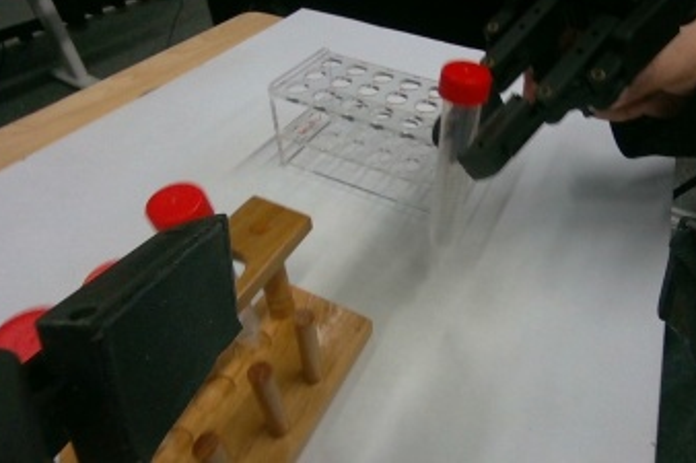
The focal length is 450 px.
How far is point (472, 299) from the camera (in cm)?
29.3
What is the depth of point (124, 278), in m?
0.061
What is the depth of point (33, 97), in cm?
151.9
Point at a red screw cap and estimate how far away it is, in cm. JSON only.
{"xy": [464, 81], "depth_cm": 17.9}
